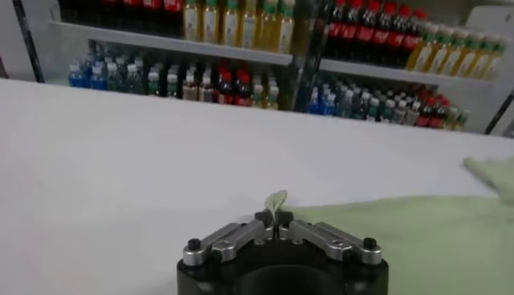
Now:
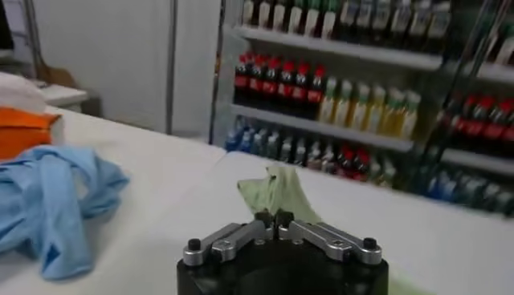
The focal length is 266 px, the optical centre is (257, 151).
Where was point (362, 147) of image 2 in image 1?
[244, 66]
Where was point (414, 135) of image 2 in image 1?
[292, 46]
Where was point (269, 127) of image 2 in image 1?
[130, 52]
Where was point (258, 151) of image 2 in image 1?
[117, 87]
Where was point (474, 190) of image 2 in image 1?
[352, 98]
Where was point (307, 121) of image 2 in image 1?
[172, 39]
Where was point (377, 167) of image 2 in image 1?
[261, 87]
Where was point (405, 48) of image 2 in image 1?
out of view
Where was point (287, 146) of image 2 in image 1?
[154, 75]
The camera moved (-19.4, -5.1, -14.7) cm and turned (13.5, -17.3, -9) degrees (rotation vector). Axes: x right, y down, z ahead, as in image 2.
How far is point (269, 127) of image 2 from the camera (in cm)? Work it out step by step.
Match in image 1: (130, 52)
Lens distortion: small
With the camera's turn undone = (130, 52) rotated by (-13.5, 17.3, 9) degrees = (233, 114)
Disparity in x = 233 - 269 = -36 px
Pixels from centre = 233 - 257 = -24 px
Depth = (focal length · move right - pixels from centre · move ahead) / disparity = (266 · (-19.4) - (-24) · (-14.7)) / (-36) = (-5160.4 - 352.8) / (-36) = -5513.2 / (-36) = 153.1 cm
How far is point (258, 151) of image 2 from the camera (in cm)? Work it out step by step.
Match in image 1: (117, 87)
Lens distortion: small
With the camera's turn undone = (117, 87) rotated by (-13.5, 17.3, 9) degrees = (216, 142)
Disparity in x = 216 - 258 = -42 px
Pixels from centre = 216 - 257 = -41 px
Depth = (focal length · move right - pixels from centre · move ahead) / disparity = (266 · (-19.4) - (-41) · (-14.7)) / (-42) = (-5160.4 - 602.7) / (-42) = -5763.1 / (-42) = 137.2 cm
